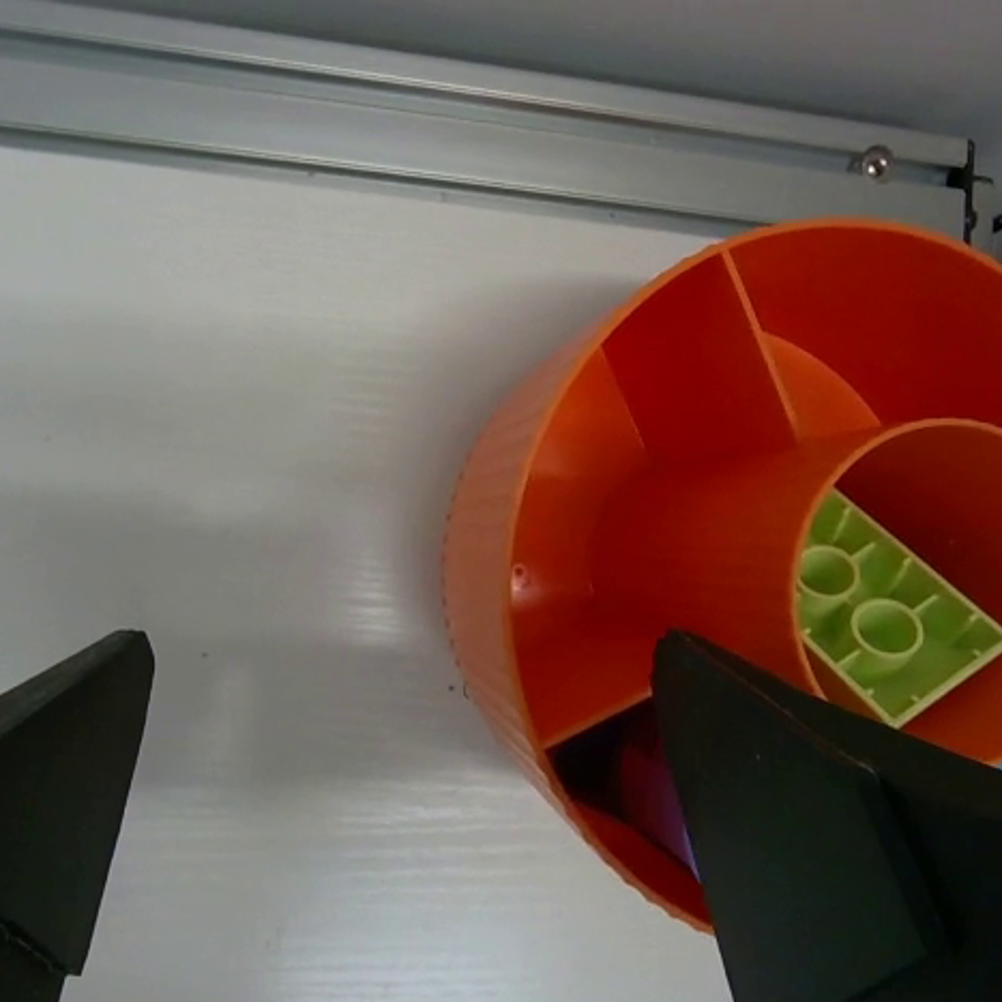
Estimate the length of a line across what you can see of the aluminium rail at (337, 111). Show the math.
True size ~ 4.2 cm
Endpoints: (330, 173), (346, 45)
Size in pixels = sqrt((346 - 330)**2 + (173 - 45)**2) = 129 px
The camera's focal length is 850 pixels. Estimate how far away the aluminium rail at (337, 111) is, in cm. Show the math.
Depth = focal length * true size / size in pixels = 850 * 4.2 / 129 = 27.7 cm
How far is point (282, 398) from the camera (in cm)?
24.3
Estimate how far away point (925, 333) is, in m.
0.199
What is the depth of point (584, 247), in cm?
25.9
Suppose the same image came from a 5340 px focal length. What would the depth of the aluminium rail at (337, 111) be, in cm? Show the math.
Depth = focal length * true size / size in pixels = 5340 * 4.2 / 129 = 173.9 cm
